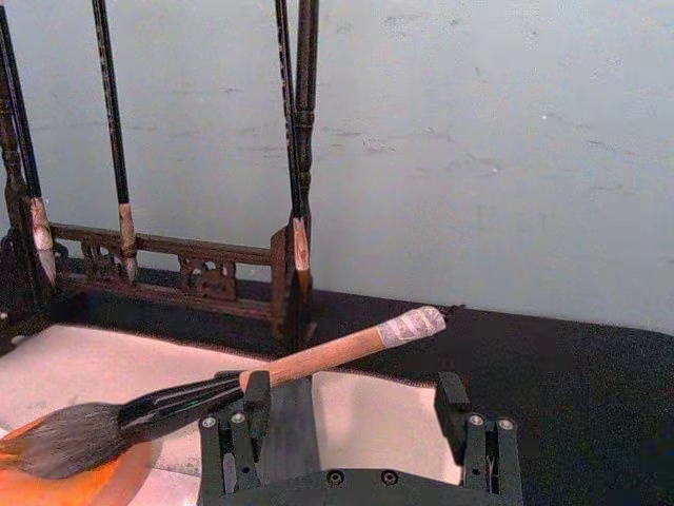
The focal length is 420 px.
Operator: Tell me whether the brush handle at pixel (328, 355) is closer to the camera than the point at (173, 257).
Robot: Yes.
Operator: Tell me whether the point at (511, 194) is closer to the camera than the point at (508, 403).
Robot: No.
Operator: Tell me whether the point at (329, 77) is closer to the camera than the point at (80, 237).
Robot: No.
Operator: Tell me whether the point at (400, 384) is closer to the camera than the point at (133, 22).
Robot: Yes.
